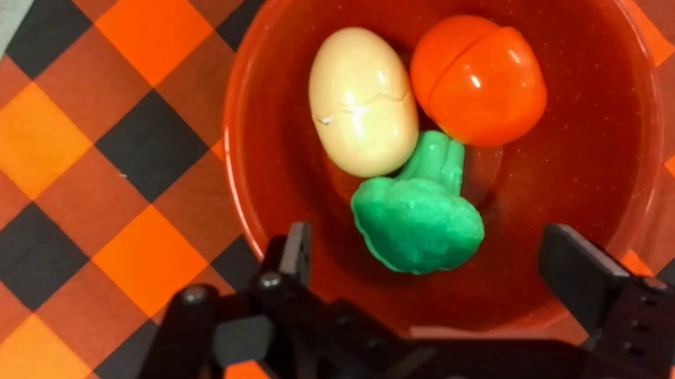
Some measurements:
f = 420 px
How far does the red bowl at 589,144 sit from the toy egg at 363,104? Answer: 9.5 cm
need distance the plastic broccoli at 418,227 to the red-orange toy vegetable at 483,82 Answer: 6.0 cm
Length of the straight line joining the spot at pixel 81,69 and the spot at pixel 408,254? Answer: 18.4 cm
Tell me the distance from the viewpoint to the spot at pixel 607,335. Answer: 8.8 cm
